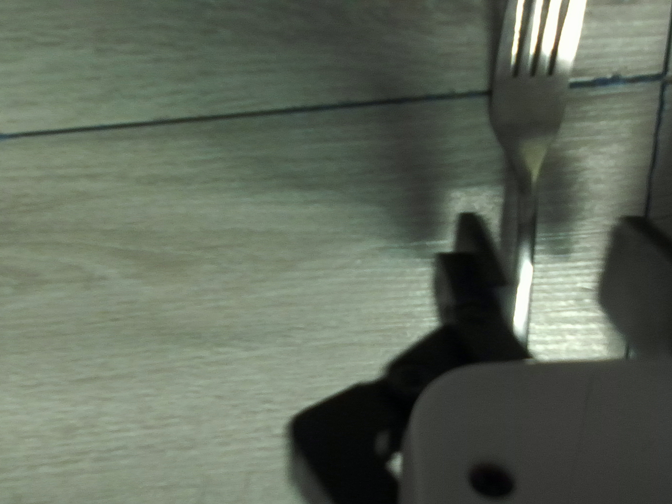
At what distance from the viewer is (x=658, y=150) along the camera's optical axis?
0.158 m

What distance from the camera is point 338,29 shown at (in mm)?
143

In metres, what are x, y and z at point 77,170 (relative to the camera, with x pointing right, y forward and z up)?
(-0.079, 0.156, 0.025)

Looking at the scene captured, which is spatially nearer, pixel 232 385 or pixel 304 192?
pixel 304 192

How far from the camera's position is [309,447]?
0.306 ft

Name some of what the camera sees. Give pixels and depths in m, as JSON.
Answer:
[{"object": "fork", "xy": [531, 110], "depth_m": 0.151}]

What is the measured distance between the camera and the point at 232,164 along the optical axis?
157 mm

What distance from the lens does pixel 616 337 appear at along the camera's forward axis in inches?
7.25

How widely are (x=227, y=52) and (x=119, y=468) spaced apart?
163mm

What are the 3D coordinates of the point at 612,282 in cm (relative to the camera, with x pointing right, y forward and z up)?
(8.2, 14.8, -0.9)

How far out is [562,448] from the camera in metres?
0.067

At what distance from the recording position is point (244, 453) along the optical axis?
0.200 m

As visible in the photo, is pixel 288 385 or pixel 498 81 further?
pixel 288 385

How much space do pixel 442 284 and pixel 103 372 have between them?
12.8 centimetres

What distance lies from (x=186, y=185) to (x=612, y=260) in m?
0.132

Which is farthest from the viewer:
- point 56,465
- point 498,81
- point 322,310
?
point 56,465

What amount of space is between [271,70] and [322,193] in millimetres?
40

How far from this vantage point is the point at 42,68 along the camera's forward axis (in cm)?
14.5
